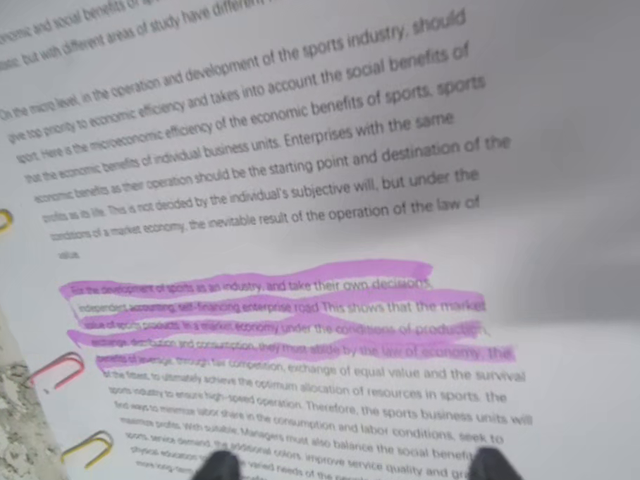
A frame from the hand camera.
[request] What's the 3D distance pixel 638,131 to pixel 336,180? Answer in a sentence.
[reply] The actual distance between pixel 638,131 and pixel 336,180 is close to 6.5 centimeters.
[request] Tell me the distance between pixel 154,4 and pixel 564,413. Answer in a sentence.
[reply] distance from pixel 154,4 to pixel 564,413 is roughly 14.1 centimeters
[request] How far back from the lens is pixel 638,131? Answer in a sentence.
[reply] The picture puts pixel 638,131 at a depth of 9.0 centimeters.
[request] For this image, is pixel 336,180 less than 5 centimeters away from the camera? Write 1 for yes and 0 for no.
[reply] 0
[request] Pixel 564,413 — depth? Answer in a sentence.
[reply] Looking through the camera, pixel 564,413 is about 11.9 centimeters away.
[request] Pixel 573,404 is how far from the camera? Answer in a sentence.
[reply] The distance between the lens and pixel 573,404 is 11.7 centimeters.
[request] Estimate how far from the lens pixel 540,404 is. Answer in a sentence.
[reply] Pixel 540,404 is at a depth of 12.1 centimeters.
